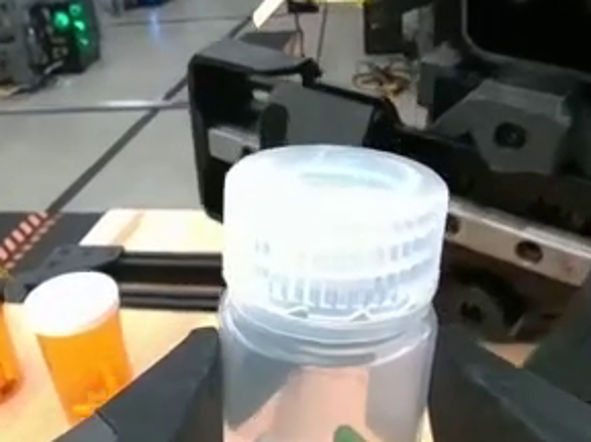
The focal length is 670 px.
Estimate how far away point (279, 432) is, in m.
0.090
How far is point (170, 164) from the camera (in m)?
2.977
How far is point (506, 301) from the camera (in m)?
0.168
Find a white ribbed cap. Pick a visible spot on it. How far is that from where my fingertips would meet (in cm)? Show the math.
Where the fingertips would meet: pixel (320, 369), depth ≈ 11.0 cm
White ribbed cap: pixel (338, 207), depth ≈ 7.8 cm
Forward = object depth − fingertip depth = 7.8 − 11.0 = -3.2 cm
Right of the fingertips ≈ -0.1 cm
Down from the fingertips ≈ -2.4 cm
Straight-line distance = √(forward² + right² + down²) = √((-3.2)² + (-0.1)² + (-2.4)²) = 4.0 cm
